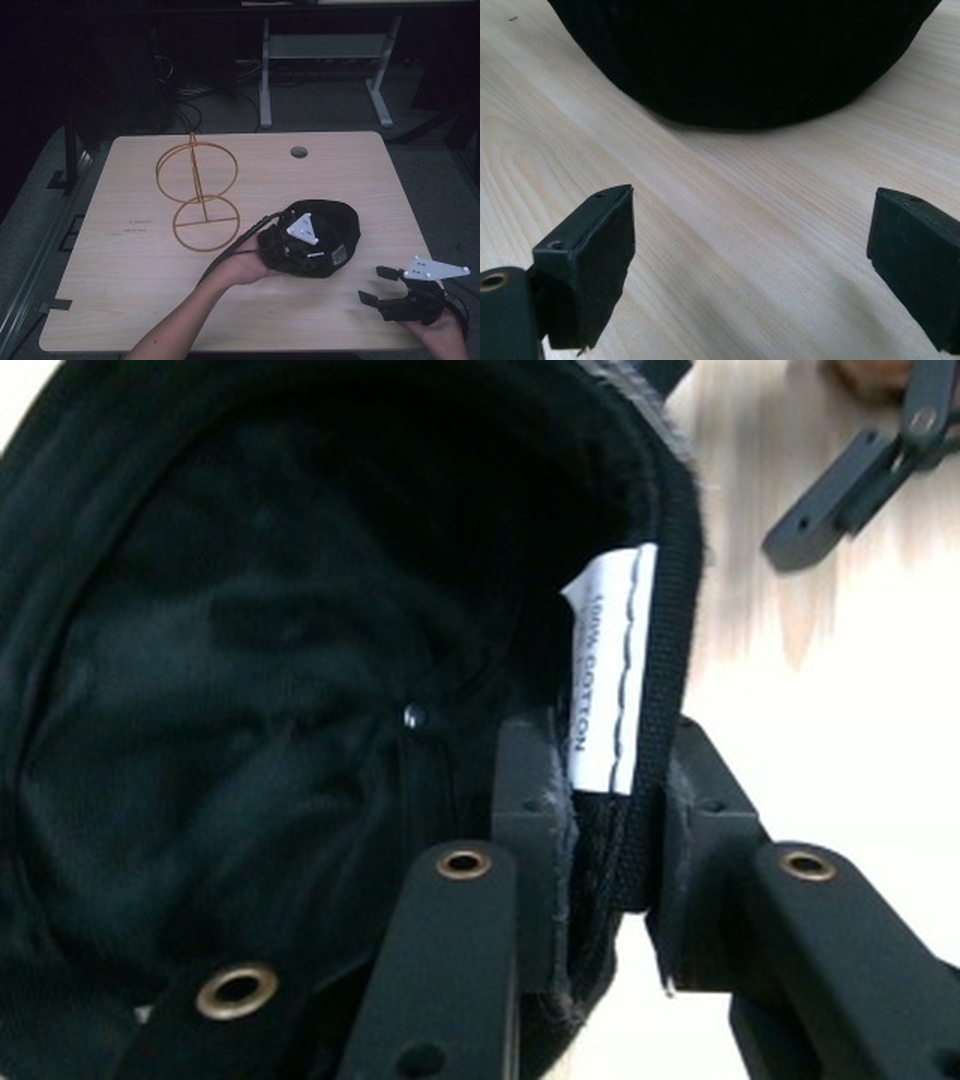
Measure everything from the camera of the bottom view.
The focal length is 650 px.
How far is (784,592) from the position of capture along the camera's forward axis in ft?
0.72

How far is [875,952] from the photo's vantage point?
0.178ft

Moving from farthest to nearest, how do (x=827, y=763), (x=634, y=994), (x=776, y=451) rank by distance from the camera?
(x=776, y=451)
(x=827, y=763)
(x=634, y=994)

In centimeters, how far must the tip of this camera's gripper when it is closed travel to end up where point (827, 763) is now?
11.9

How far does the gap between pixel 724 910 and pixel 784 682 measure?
0.15 m

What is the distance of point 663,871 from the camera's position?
84mm

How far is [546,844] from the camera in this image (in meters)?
0.08

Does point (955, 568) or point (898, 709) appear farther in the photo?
point (955, 568)

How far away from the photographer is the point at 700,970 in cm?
8.0

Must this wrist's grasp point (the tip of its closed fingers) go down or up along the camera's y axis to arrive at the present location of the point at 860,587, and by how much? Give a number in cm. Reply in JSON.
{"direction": "up", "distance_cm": 5.5}

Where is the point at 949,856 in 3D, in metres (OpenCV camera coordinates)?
(0.138, 0.040, 0.178)

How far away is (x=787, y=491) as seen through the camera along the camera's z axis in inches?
9.40

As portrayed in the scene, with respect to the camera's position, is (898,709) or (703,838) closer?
(703,838)

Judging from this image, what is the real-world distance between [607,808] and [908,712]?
6.50 inches

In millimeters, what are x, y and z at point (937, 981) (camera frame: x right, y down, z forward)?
(38, 22, 50)

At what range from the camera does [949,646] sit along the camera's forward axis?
20.7 centimetres

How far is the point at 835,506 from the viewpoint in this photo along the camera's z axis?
0.538ft

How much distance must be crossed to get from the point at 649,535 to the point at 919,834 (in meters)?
0.15

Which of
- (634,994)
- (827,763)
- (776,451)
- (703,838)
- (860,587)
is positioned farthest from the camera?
(776,451)

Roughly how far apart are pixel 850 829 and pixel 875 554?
10.7cm

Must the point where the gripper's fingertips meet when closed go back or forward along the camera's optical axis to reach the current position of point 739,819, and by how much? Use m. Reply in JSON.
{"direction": "back", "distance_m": 0.038}

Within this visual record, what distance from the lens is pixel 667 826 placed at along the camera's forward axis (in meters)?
0.08

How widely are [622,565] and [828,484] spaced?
0.12 m

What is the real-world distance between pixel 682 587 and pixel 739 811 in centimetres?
3.1

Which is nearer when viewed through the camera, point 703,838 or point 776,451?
point 703,838

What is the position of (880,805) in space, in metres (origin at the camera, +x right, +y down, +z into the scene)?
(0.121, 0.026, 0.186)

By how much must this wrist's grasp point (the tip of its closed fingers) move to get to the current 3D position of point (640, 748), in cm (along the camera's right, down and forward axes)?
(0.2, -0.4, -2.7)
